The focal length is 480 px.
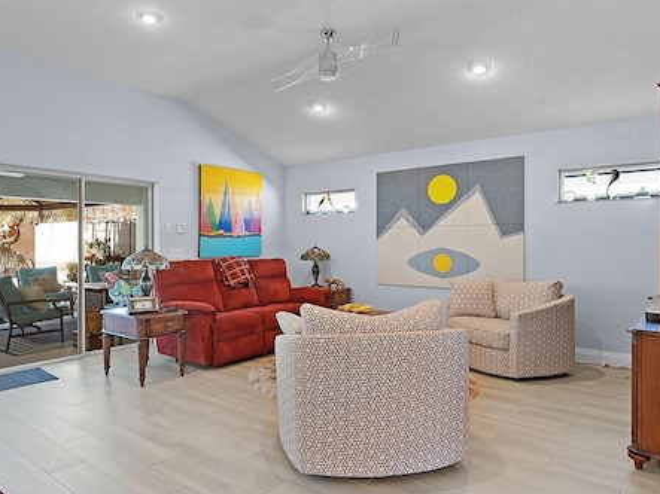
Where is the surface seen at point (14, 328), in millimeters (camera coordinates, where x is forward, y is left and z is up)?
(4581, 3185, -819)

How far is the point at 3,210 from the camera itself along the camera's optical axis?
442cm

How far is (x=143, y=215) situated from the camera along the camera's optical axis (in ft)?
18.6

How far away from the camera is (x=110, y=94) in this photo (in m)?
5.18

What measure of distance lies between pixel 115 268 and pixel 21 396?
197cm

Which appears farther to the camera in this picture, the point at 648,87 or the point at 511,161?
the point at 511,161

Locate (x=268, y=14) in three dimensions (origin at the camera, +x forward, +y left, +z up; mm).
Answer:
(3822, 492, 1839)

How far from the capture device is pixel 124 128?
17.5 feet

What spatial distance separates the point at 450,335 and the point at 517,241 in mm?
3407

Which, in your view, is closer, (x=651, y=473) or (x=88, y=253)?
(x=651, y=473)

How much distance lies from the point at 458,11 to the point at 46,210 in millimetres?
4265

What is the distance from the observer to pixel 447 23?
409 centimetres

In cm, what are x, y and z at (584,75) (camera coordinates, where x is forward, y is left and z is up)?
(455, -223, 152)

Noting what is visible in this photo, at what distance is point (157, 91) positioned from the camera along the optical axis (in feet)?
18.2

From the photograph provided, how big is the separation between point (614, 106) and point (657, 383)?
3162mm

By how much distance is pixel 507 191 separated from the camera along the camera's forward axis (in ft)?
18.7

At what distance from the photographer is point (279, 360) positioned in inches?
107

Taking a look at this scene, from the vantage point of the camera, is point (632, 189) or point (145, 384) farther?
point (632, 189)

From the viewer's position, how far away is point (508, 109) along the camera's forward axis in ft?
17.1

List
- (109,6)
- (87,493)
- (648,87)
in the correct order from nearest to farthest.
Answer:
1. (87,493)
2. (109,6)
3. (648,87)

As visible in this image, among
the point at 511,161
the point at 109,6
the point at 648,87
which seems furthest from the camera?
the point at 511,161

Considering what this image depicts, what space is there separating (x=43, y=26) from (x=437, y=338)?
396cm

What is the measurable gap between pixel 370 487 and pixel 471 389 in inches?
76.3
